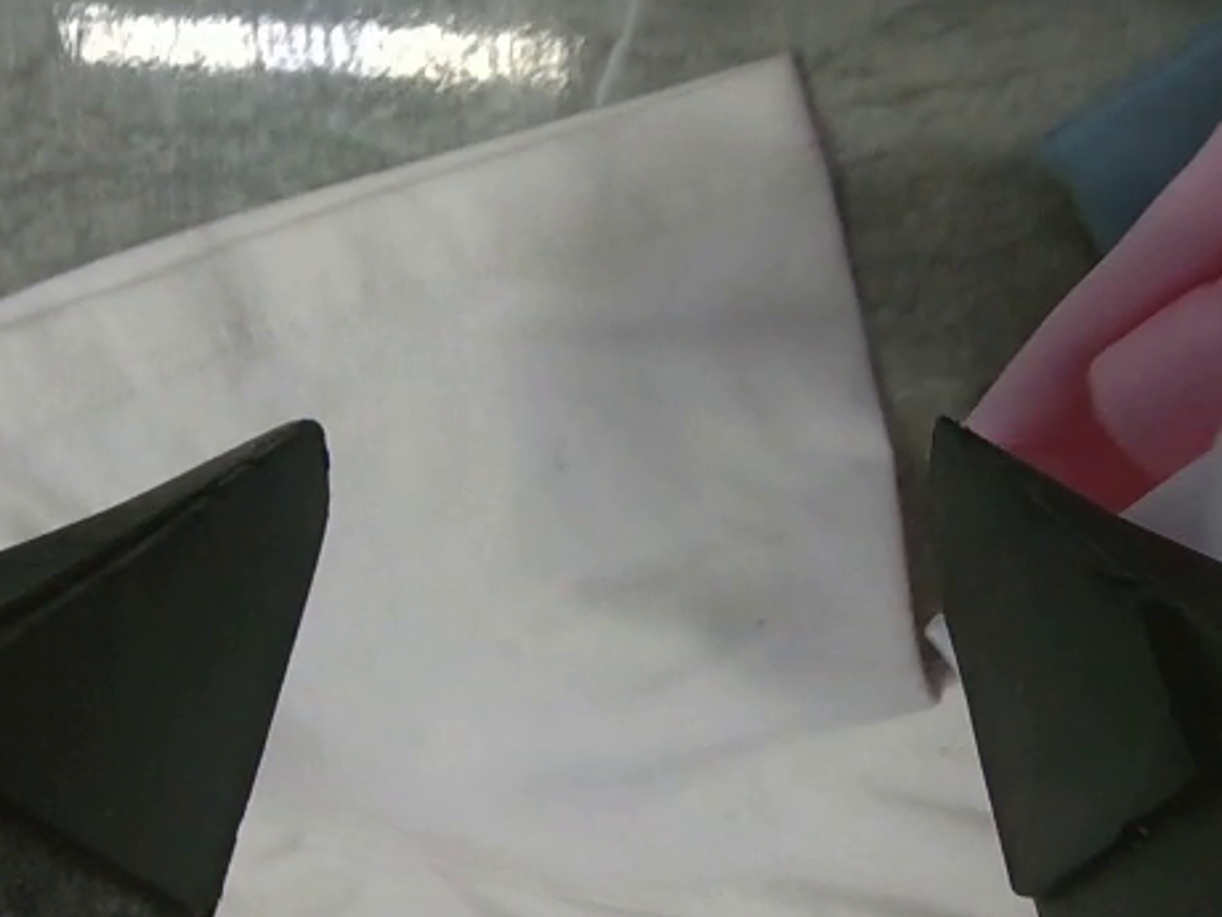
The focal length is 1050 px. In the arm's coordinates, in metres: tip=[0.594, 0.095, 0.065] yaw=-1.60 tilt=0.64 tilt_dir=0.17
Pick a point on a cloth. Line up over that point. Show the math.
Cloth: pixel (604, 713)
Where the gripper would land: (667, 357)
Offset right in the picture ~ -0.013 m
Offset up in the picture ~ -0.077 m
Picture right, in the arm's axes = (cos(yaw), sin(yaw)) = (cos(-1.60), sin(-1.60)) = (-0.029, -1.000)
Picture up, in the arm's axes = (-sin(yaw), cos(yaw)) = (1.000, -0.029)
Move = offset right * picture right + offset up * picture up = -0.013 * (-0.029, -1.000) + (-0.077) * (1.000, -0.029) = (-0.077, 0.015) m
Goal = tip + move = (0.594, 0.095) + (-0.077, 0.015) = (0.517, 0.110) m
Distance to move = sqrt((-0.077)**2 + 0.015**2) = 0.078 m
Lined up before the move (within 0.02 m)? 0.078 >= 0.02, so no
